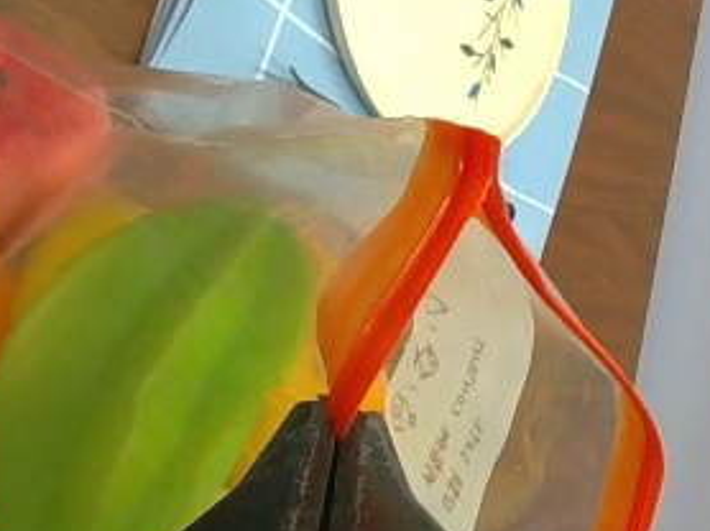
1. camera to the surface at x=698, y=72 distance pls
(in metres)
About 0.829 metres from the camera.
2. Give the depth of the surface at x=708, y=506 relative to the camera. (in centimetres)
77.6 centimetres from the camera.
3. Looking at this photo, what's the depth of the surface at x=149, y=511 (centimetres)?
It's about 18.9 centimetres away.
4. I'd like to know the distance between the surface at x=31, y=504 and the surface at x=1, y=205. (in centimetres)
About 7.4 centimetres apart.
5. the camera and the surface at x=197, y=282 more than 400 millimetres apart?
no
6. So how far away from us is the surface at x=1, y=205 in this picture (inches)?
The depth is 9.5 inches.
